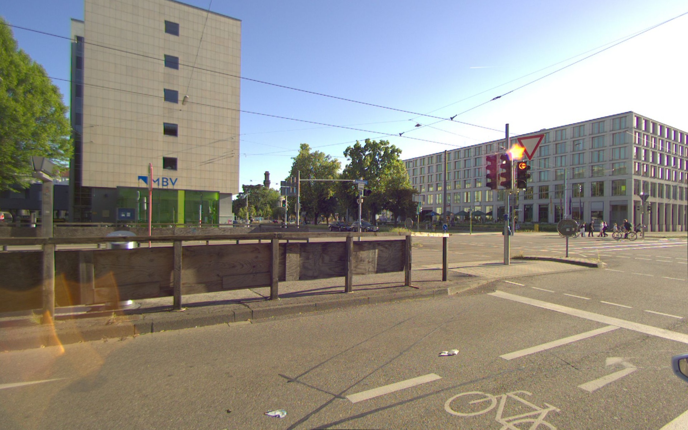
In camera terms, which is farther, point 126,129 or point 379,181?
point 379,181

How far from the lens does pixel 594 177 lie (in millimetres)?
74858

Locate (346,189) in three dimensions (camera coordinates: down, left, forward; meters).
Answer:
(-5.38, -0.01, 70.87)

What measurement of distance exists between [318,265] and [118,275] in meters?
2.96

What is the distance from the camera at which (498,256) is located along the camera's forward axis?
13.7 metres

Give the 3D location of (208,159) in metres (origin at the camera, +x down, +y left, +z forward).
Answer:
(-5.91, 14.76, 37.57)

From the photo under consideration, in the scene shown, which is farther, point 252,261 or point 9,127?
point 9,127

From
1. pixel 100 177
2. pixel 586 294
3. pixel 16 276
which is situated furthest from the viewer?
pixel 100 177

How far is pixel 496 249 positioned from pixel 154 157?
32.7 m

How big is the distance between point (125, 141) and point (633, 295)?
3889cm

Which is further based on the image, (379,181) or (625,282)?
(379,181)

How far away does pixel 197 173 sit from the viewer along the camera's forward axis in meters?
37.0

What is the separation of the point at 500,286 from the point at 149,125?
121 feet

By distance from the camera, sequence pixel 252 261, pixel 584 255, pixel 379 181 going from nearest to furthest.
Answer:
1. pixel 252 261
2. pixel 584 255
3. pixel 379 181

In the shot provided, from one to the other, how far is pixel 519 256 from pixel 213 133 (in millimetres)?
33667

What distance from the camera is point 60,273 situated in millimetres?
4427

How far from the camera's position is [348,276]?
317 inches

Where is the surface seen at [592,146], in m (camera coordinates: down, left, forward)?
(-14.48, -52.39, 75.17)

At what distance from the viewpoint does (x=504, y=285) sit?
311 inches

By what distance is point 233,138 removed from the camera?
38866mm

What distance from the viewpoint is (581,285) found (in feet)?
26.3

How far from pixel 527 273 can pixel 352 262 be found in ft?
18.3

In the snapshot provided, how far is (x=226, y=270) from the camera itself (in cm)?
540
